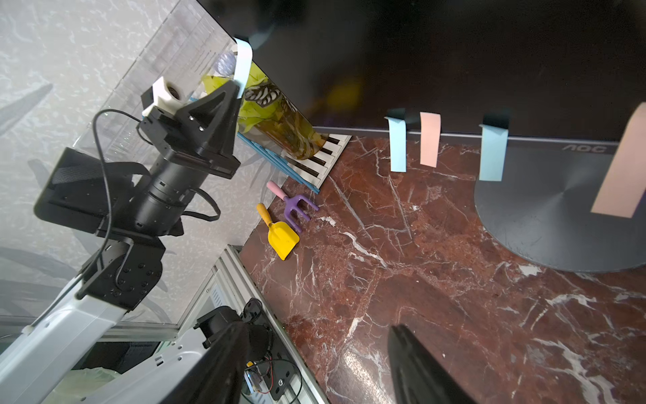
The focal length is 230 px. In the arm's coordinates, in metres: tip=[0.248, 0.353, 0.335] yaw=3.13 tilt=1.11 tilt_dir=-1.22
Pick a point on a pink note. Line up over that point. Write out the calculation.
Pink note: at (431, 120)
Going straight down, the gripper lands at: (448, 343)
Offset right in the picture ≈ 0.065 m (as if seen from straight overhead; perspective puts the point's pixel left of the landing spot)
Offset up in the picture ≈ 0.187 m
Picture right, in the arm's axes = (cos(yaw), sin(yaw)) = (cos(3.13), sin(3.13)) = (-1.000, 0.012)
Picture up, in the arm's axes = (-sin(yaw), cos(yaw)) = (-0.012, -1.000)
Move = offset right × picture right + offset up × picture up = 0.065 × (-1.000, 0.012) + 0.187 × (-0.012, -1.000) = (-0.067, -0.186) m
Goal = tip + move = (0.248, 0.353) + (-0.067, -0.186) = (0.181, 0.167) m
Distance to move = √((-0.067)² + (-0.186)²) = 0.198 m
Lined up to begin with (within 0.02 m)? 0.198 ≥ 0.02, so no
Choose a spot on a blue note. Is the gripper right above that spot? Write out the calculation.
Blue note: at (494, 135)
Going straight down, the gripper lands at: (448, 343)
Offset right in the picture ≈ 0.109 m
Offset up in the picture ≈ 0.155 m
Picture right, in the arm's axes = (cos(yaw), sin(yaw)) = (cos(3.13), sin(3.13)) = (-1.000, 0.012)
Picture up, in the arm's axes = (-sin(yaw), cos(yaw)) = (-0.012, -1.000)
Move = offset right × picture right + offset up × picture up = 0.109 × (-1.000, 0.012) + 0.155 × (-0.012, -1.000) = (-0.111, -0.154) m
Goal = tip + move = (0.248, 0.353) + (-0.111, -0.154) = (0.137, 0.199) m
Distance to move = √((-0.111)² + (-0.154)²) = 0.190 m
Lined up (within 0.02 m)? 0.190 ≥ 0.02, so no
